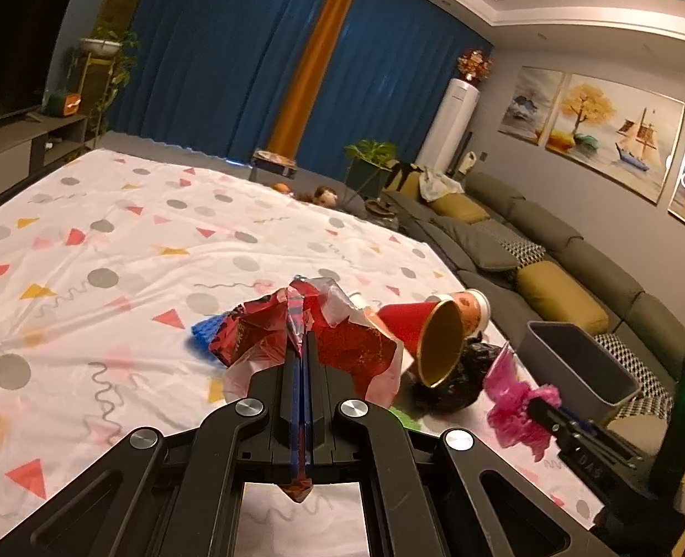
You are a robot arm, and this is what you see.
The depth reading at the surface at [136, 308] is 26 cm.
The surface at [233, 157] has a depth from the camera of 306 cm.
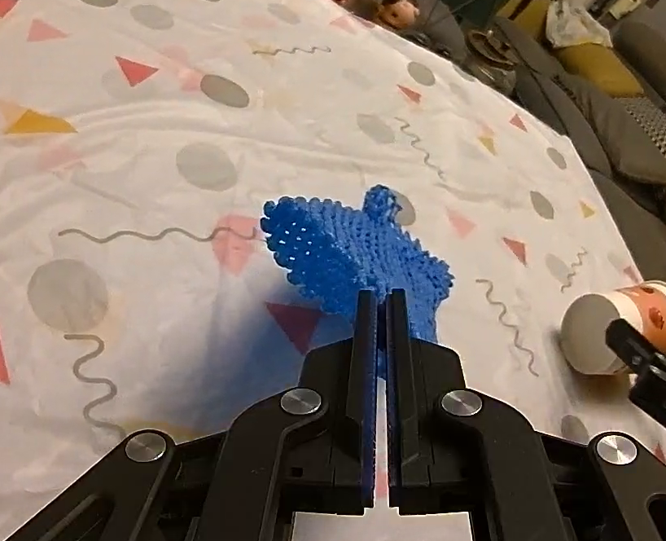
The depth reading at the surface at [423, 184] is 34 cm.
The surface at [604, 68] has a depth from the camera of 209 cm.
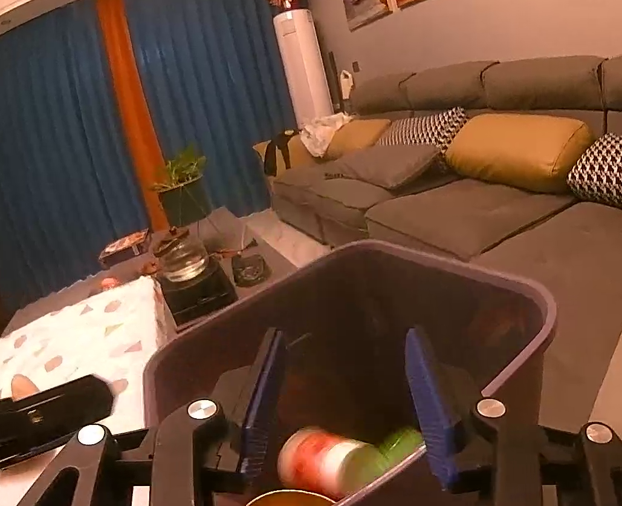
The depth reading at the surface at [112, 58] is 261 cm.
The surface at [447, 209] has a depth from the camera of 128 cm.
